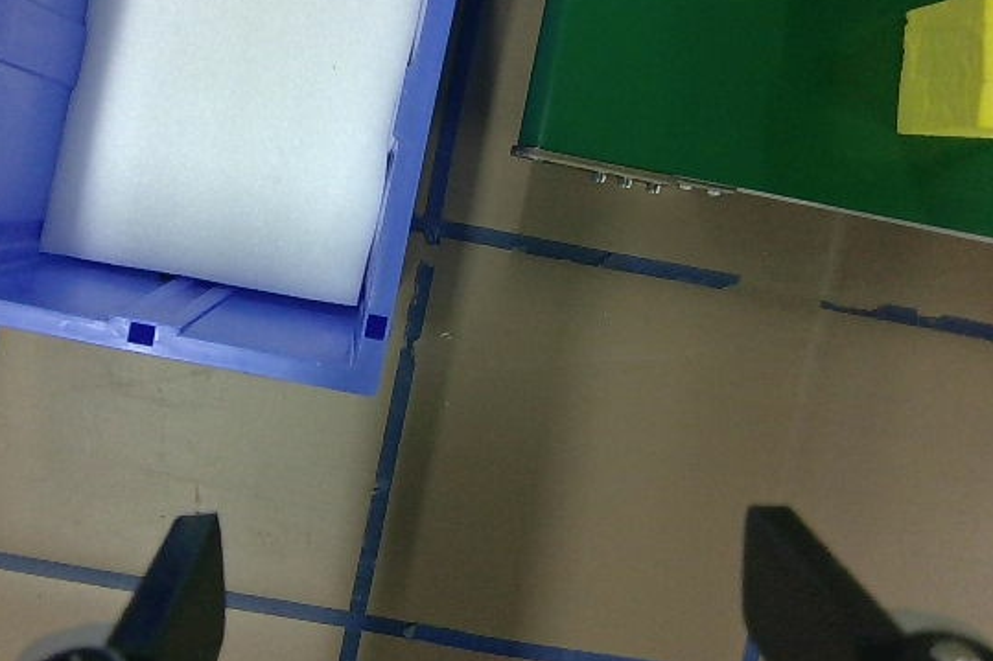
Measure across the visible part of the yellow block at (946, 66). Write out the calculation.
Actual span: about 6.4 cm
Endpoints: (946, 0), (946, 137)
Span in pixels = 137 - 0 = 137 px
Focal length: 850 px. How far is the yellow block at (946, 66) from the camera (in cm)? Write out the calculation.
Depth = focal length * actual span / span in pixels = 850 * 6.4 / 137 = 39.7 cm
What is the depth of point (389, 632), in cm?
50.6
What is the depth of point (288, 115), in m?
0.460
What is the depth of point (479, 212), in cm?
49.7
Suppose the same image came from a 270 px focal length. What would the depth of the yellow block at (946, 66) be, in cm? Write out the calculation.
Depth = focal length * actual span / span in pixels = 270 * 6.4 / 137 = 12.6 cm
